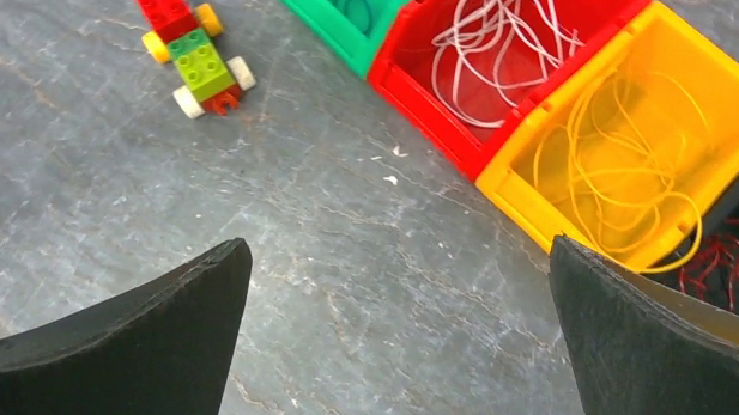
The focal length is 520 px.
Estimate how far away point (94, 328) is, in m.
0.084
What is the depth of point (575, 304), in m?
0.128
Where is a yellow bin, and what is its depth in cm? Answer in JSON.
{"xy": [618, 163], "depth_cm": 41.2}
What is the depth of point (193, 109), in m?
0.419
